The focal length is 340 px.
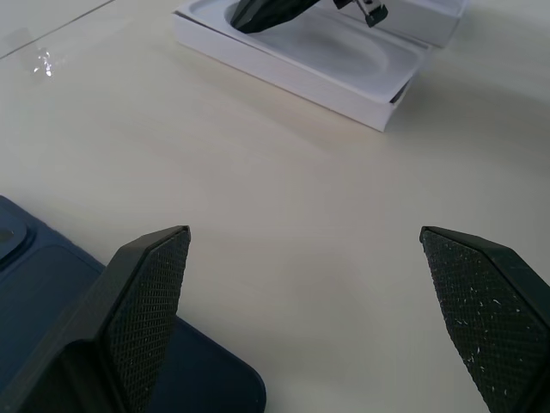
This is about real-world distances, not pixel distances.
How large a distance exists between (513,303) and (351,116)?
0.18 metres

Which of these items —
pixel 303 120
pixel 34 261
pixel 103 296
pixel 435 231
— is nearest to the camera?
pixel 103 296

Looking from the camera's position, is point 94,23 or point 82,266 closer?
point 82,266

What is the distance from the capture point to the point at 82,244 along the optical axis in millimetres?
160

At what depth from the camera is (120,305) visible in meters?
0.06

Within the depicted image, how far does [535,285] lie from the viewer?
0.07m

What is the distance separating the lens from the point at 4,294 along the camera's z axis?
137 millimetres

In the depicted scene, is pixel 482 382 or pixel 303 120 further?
pixel 303 120

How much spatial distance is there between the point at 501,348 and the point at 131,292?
0.239 ft

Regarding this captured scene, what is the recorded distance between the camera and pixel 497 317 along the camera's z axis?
0.223ft

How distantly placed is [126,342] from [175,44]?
0.26m

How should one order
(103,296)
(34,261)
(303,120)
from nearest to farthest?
1. (103,296)
2. (34,261)
3. (303,120)

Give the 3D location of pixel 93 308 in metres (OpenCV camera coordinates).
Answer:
(-0.032, 0.018, 0.059)

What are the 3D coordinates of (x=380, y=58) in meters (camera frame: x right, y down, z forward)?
(0.078, -0.112, 0.252)

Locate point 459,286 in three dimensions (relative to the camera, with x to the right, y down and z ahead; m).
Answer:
(0.045, 0.019, 0.082)

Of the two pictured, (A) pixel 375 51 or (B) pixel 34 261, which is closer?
(B) pixel 34 261

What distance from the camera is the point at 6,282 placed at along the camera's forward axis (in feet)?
0.46

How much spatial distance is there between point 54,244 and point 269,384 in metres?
0.11

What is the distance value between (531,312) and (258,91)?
21.1 cm

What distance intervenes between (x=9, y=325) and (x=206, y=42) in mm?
213

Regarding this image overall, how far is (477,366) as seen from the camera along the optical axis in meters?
0.07

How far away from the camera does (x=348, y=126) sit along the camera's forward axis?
22.4cm

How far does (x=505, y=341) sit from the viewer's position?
0.07 m
